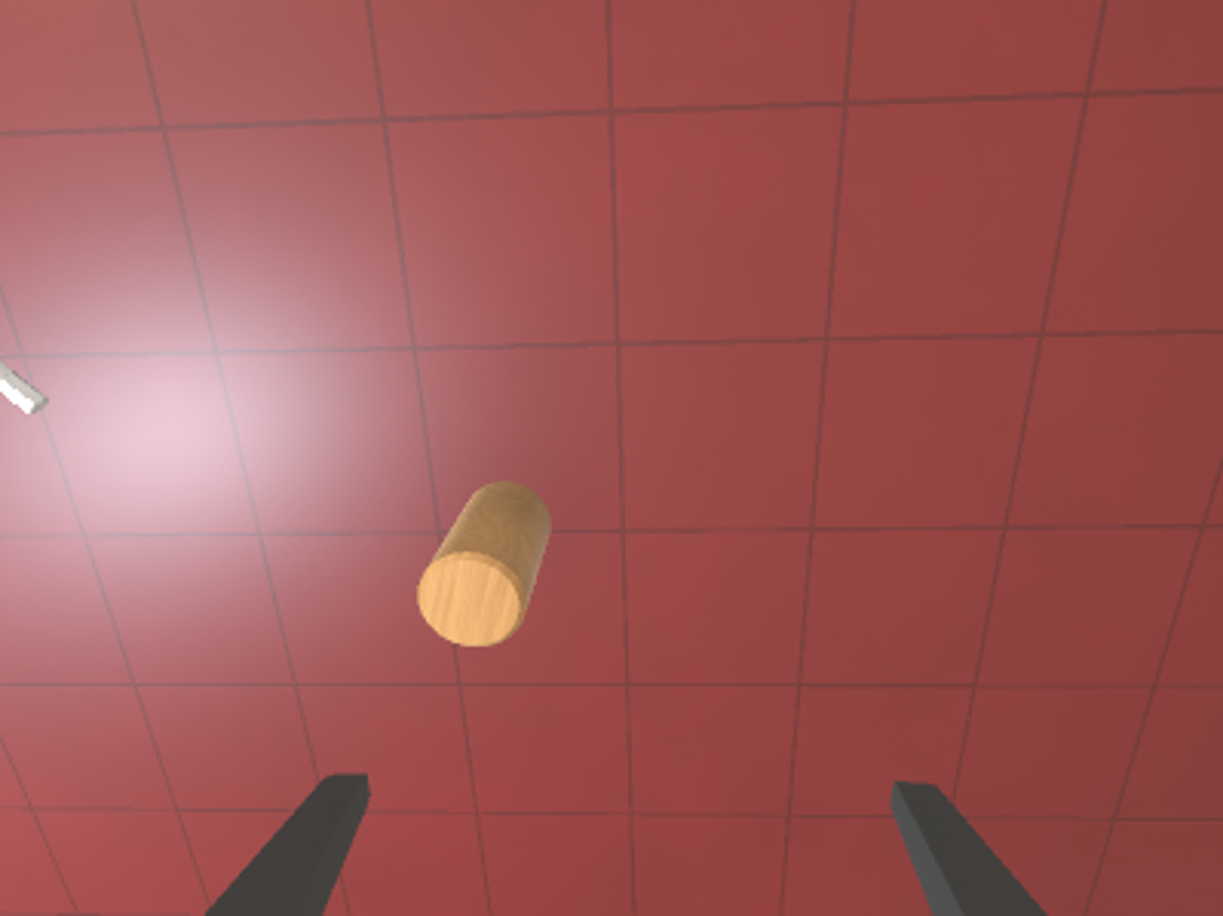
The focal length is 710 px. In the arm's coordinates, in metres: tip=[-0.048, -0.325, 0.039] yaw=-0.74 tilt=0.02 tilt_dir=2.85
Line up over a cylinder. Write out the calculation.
Cylinder: at (485, 565)
Where the gripper would land: (638, 493)
Error right in the picture ~ -0.035 m
Error up in the picture ~ 0.001 m
Picture right, in the arm's axes = (cos(yaw), sin(yaw)) = (cos(-0.74), sin(-0.74)) = (0.738, -0.674)
Picture up, in the arm's axes = (-sin(yaw), cos(yaw)) = (0.674, 0.738)
Move = error right * picture right + error up * picture up = -0.035 * (0.738, -0.674) + 0.001 * (0.674, 0.738) = (-0.025, 0.024) m
Goal = tip + move = (-0.048, -0.325) + (-0.025, 0.024) = (-0.073, -0.301) m
Length of the move = sqrt((-0.025)**2 + 0.024**2) = 0.035 m
Already lined up (within 0.02 m)? 0.035 >= 0.02, so no
